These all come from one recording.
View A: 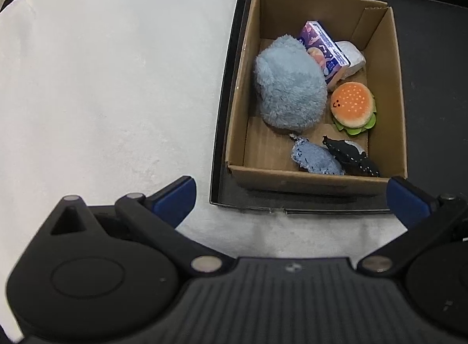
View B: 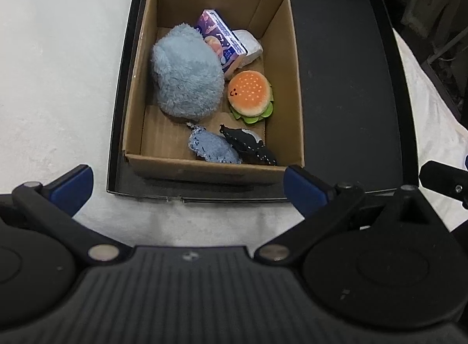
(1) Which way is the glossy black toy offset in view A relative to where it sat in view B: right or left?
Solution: right
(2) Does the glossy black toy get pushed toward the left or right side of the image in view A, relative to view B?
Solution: right
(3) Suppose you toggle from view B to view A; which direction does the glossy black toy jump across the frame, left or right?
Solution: right
